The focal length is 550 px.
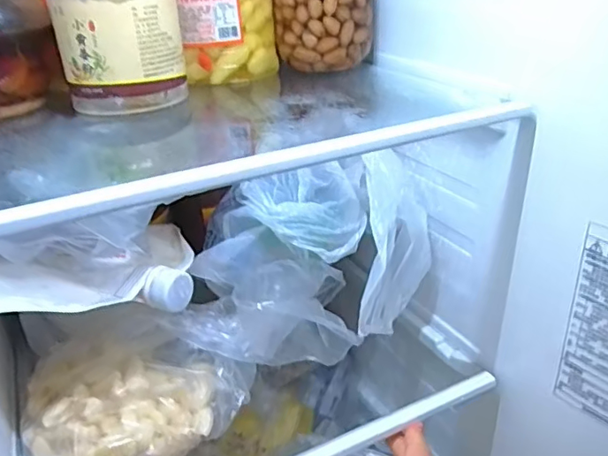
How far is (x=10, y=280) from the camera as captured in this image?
374 millimetres

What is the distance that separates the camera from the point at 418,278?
47.3cm

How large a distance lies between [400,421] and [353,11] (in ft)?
1.05

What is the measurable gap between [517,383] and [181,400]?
26.5 cm

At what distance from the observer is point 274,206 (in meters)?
0.45

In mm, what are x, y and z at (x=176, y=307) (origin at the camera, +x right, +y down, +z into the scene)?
(-91, 57, 397)

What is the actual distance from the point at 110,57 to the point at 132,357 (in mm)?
234

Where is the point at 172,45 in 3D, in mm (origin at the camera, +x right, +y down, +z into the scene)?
(-91, -126, 383)

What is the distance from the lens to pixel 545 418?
43.1 centimetres

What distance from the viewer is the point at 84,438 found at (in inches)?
14.94

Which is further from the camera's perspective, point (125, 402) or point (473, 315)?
point (473, 315)

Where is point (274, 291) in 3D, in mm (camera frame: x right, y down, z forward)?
(-24, 51, 444)

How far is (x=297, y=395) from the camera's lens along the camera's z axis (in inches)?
26.03

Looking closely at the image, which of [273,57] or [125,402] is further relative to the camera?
[273,57]

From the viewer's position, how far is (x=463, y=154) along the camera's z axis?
429mm

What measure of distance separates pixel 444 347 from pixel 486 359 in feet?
0.14

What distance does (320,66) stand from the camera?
1.511ft

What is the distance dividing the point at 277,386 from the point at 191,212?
228 millimetres

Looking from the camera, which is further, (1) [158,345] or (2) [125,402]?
(1) [158,345]

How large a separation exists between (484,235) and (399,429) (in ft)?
0.52

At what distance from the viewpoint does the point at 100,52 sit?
0.36 meters
